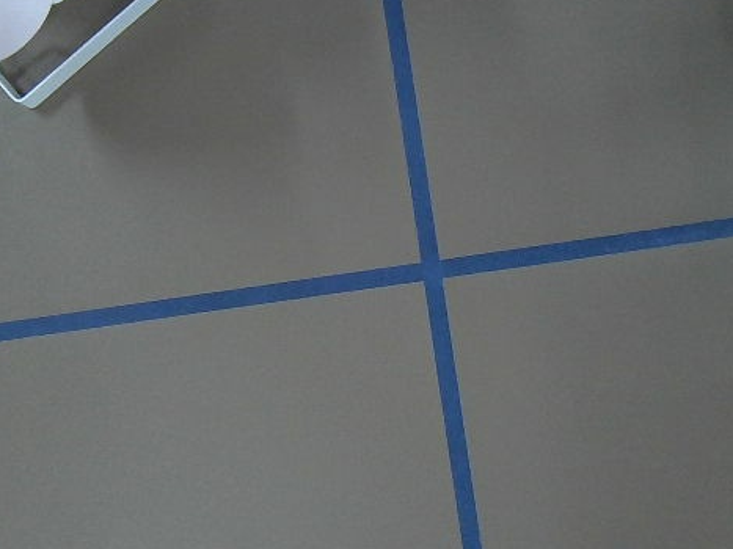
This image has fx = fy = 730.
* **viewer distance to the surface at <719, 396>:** 381 mm
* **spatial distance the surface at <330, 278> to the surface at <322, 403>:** 67 mm
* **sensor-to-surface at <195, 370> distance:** 396 mm
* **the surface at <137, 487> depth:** 397 mm
